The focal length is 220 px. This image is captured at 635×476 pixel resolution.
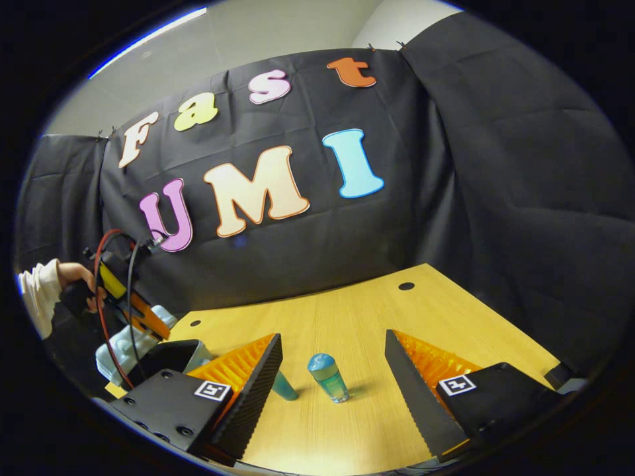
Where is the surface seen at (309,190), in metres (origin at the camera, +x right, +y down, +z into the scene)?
(-0.029, -0.198, 0.751)

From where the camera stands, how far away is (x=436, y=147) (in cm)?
71.3

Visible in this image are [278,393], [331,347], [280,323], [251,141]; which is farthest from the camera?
[251,141]

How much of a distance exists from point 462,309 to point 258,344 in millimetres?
526

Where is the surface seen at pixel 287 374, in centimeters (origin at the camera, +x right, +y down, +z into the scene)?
(-7.7, 35.9, 39.3)

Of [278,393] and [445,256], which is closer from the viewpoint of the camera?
[278,393]

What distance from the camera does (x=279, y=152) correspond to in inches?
29.05

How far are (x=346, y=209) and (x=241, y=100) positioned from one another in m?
0.74

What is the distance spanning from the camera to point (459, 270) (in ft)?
2.60

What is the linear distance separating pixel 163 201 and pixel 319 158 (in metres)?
0.71

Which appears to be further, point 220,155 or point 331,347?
point 220,155

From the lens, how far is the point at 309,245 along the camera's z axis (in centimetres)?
77.5

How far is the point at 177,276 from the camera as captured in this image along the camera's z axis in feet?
2.64

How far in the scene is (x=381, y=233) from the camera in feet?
2.51

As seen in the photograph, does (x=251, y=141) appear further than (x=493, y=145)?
Yes

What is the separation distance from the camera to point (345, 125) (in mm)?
720

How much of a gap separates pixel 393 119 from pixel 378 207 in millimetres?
445

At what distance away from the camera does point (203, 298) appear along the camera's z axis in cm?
83.2

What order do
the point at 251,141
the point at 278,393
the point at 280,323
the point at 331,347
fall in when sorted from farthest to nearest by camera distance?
the point at 251,141 > the point at 280,323 > the point at 331,347 > the point at 278,393

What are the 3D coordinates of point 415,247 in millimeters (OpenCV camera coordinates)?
(393, 42, 789)

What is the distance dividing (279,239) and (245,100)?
732 millimetres

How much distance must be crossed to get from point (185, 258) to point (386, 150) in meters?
0.97

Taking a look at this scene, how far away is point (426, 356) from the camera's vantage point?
0.311 ft
